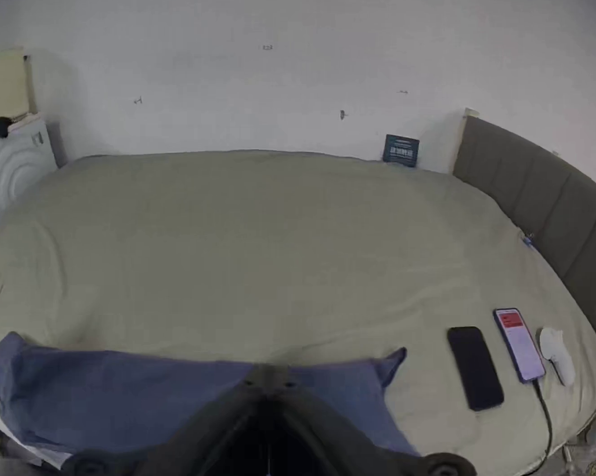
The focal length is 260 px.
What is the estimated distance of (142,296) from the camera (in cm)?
36.4

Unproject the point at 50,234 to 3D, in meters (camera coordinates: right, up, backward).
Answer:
(-0.657, 0.026, -0.467)

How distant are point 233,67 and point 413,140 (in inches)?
34.74

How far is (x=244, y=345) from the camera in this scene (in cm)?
32.5

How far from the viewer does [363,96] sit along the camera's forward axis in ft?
3.34

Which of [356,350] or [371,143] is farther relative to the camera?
[371,143]

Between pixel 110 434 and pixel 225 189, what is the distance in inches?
25.63

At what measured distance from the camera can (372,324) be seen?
0.38 m

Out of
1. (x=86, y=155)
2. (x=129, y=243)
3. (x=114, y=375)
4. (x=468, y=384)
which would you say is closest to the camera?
(x=114, y=375)

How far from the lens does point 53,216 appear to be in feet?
1.75

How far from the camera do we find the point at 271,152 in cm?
105.9

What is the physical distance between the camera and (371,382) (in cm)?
25.7

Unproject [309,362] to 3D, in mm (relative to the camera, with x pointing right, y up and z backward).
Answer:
(17, -165, -316)

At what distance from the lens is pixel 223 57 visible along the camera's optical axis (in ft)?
2.98

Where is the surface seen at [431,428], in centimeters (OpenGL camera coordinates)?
(18.2, -24.1, -24.3)

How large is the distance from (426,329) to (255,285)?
29.8 centimetres

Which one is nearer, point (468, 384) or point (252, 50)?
point (468, 384)

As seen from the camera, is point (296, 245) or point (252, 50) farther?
point (252, 50)

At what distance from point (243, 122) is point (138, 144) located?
0.57m

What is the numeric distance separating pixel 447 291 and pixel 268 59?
107.1 cm

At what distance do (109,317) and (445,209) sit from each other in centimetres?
88.8

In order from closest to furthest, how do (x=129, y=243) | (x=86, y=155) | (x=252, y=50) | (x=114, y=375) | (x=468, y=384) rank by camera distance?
(x=114, y=375), (x=468, y=384), (x=129, y=243), (x=252, y=50), (x=86, y=155)

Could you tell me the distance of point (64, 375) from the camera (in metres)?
0.21
